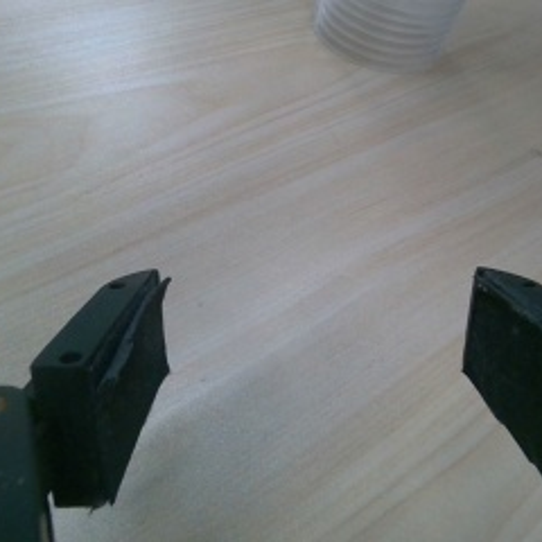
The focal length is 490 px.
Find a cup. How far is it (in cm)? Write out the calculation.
Pixel: (389, 28)
Edges: (319, 36), (448, 36)
Apparent size = 448 − 319 = 129 px
Real size ≈ 6.2 cm
Distance = focal length × real size ÷ apparent size = 490 × 6.2 ÷ 129 = 23.6 cm
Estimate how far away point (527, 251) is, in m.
0.189
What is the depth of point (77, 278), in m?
0.150
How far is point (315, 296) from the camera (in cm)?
16.1
